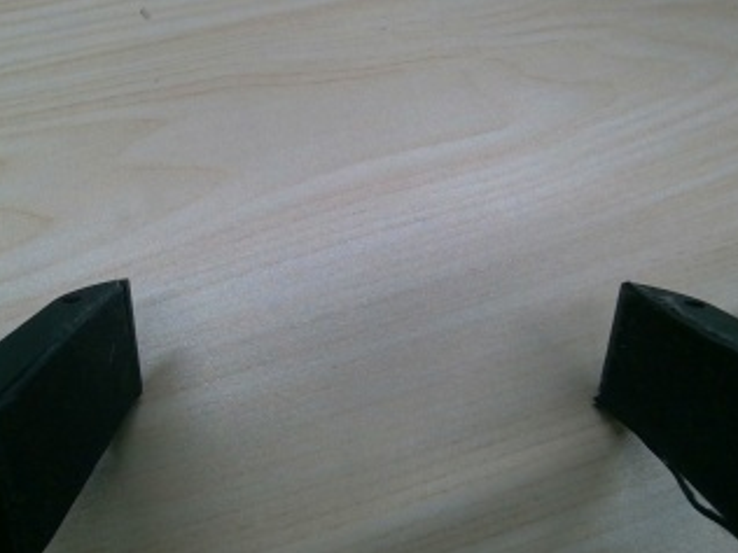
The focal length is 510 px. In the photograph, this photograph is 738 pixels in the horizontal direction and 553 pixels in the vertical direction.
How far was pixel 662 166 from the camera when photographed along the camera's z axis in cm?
13.5

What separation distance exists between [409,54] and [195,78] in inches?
2.46

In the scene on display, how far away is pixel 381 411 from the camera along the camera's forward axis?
0.332 feet

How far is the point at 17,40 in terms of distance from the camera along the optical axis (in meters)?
0.14

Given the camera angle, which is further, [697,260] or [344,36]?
[344,36]

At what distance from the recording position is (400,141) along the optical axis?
0.438 feet

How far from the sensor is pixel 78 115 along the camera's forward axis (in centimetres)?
13.1

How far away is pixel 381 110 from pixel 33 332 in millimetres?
102

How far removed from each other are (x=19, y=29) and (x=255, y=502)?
0.16m

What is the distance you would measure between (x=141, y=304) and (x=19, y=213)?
41 millimetres

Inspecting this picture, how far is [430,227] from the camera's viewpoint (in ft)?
0.40

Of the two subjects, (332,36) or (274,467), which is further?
(332,36)

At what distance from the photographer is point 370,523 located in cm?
9.2

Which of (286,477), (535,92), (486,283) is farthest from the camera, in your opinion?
(535,92)

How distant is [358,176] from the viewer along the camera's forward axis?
12.7 cm

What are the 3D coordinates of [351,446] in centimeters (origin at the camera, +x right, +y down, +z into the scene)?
(-0.4, 3.3, 9.8)

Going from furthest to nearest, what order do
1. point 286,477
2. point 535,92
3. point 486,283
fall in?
point 535,92
point 486,283
point 286,477

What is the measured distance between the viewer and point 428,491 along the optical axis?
95mm

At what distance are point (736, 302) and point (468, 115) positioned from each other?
0.08 meters

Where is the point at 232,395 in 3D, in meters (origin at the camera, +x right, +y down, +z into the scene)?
(-0.028, 0.024, 0.100)

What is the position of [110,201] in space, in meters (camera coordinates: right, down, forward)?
(-0.064, -0.018, 0.119)

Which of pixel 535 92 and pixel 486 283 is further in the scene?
pixel 535 92

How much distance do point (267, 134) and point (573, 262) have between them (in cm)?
8.2
